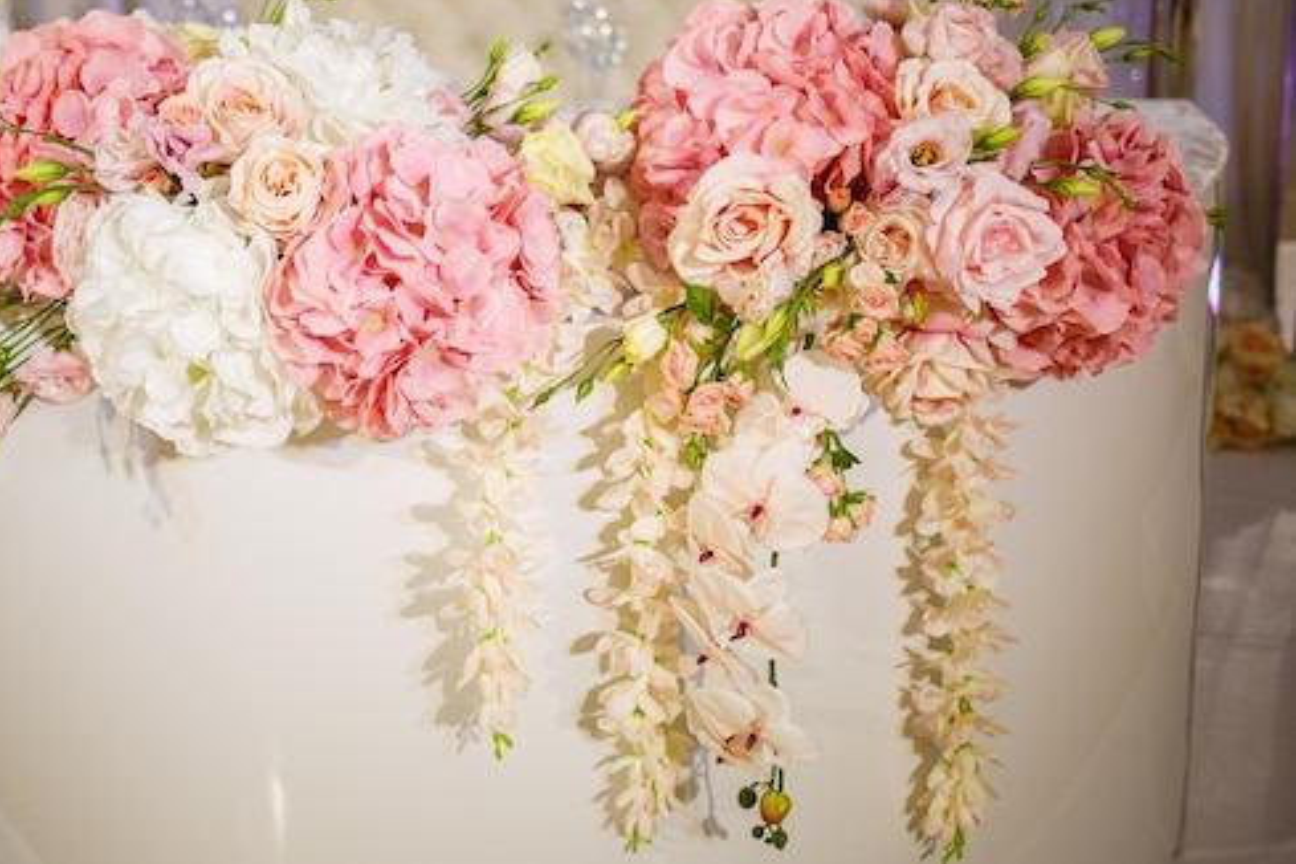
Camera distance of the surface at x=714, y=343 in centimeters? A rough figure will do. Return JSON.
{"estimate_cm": 139}
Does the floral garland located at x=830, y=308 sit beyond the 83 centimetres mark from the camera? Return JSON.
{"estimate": true}
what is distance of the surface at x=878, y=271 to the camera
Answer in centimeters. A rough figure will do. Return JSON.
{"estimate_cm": 137}
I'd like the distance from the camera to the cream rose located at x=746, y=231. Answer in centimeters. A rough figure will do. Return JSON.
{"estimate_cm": 134}
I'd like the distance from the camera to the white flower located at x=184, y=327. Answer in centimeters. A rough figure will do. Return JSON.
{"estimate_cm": 135}
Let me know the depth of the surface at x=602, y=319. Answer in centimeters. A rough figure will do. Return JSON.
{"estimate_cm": 144}
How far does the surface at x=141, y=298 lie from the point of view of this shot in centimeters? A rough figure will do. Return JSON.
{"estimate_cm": 135}
